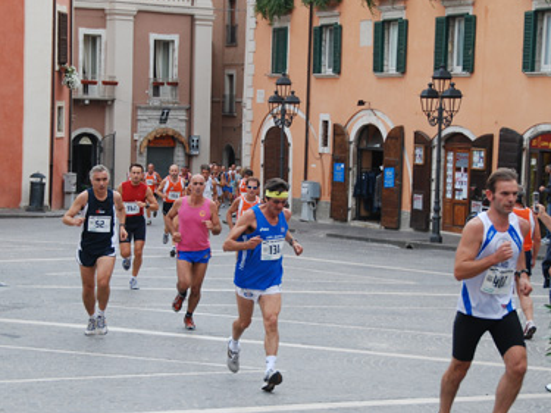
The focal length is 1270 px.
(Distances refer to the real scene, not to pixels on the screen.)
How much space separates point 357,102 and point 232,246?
2717 centimetres

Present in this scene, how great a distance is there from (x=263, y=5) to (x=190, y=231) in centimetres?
2783

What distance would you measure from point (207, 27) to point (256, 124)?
11.4 metres

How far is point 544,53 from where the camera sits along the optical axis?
3110 cm

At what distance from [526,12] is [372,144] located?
8270 mm

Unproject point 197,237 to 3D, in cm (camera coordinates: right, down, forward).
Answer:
(-90, 36, 1475)

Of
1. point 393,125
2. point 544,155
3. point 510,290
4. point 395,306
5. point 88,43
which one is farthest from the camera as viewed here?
point 88,43

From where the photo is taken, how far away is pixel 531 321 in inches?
559

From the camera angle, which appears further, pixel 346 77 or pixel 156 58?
pixel 156 58

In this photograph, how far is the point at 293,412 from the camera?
985 cm

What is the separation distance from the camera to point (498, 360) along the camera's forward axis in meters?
12.7

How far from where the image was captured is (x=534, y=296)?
1892 centimetres

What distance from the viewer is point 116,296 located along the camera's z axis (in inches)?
699

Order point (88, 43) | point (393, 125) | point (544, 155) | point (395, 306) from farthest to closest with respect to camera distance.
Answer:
point (88, 43) > point (393, 125) > point (544, 155) > point (395, 306)

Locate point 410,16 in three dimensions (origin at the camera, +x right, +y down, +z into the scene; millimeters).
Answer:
(3783, -5303, 35735)

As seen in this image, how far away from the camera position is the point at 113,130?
52441mm

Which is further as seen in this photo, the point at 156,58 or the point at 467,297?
the point at 156,58

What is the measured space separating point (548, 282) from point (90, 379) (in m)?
5.63

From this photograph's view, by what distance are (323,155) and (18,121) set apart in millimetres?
9573

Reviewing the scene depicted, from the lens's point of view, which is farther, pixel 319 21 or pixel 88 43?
pixel 88 43

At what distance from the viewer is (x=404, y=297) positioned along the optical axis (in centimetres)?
1889

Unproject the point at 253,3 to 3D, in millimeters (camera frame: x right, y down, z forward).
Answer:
(-748, -6878, 43326)

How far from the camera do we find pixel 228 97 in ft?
188
